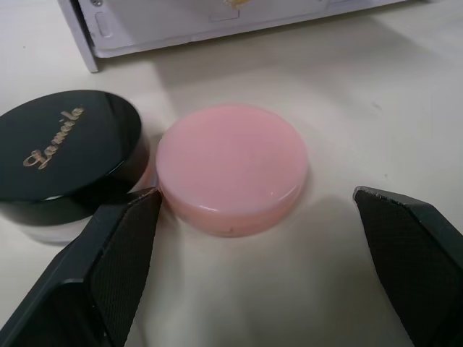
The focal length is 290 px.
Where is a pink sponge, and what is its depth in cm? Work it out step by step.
Position in the image: (231, 168)
Opposite edges: (159, 181), (307, 160)
Size in the image = sqrt((307 - 159)^2 + (181 - 160)^2) = 149 px
Actual size: about 4.9 cm
Depth = focal length * actual size / size in the image = 290 * 4.9 / 149 = 9.5 cm
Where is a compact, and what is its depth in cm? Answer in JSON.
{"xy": [61, 152], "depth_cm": 8.8}
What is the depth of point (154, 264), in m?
0.093
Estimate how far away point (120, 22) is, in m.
0.152
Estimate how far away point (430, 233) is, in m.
0.063
